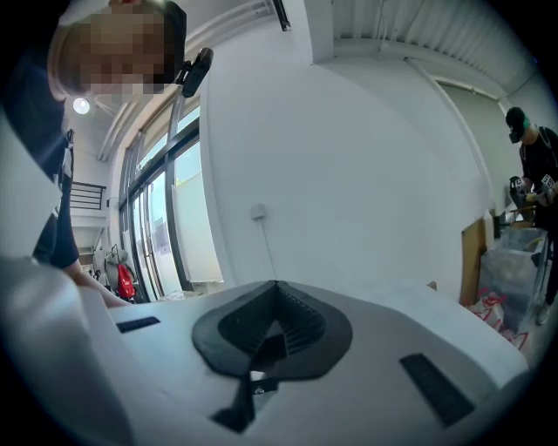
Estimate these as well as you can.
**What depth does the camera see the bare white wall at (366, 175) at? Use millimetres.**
~646mm.

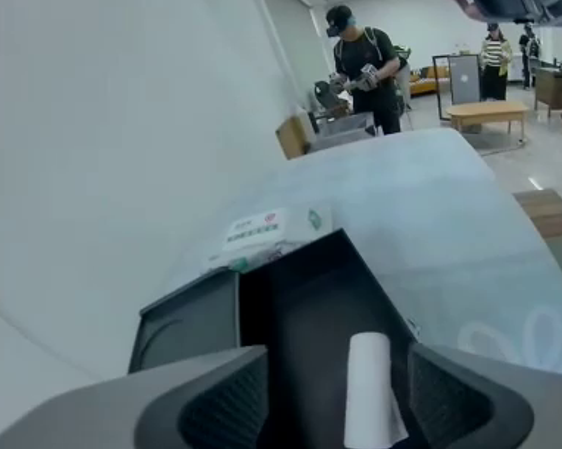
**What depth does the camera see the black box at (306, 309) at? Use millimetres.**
~230mm.

